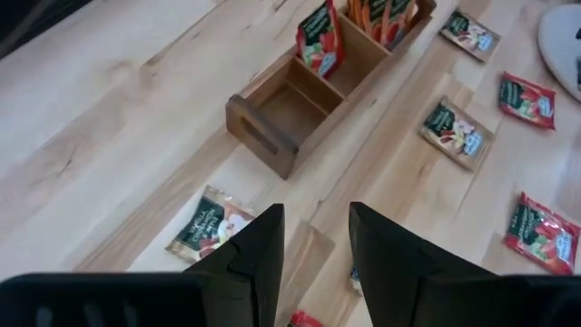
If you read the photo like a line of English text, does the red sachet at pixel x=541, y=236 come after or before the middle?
after
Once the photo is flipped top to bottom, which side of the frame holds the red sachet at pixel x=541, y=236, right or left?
right
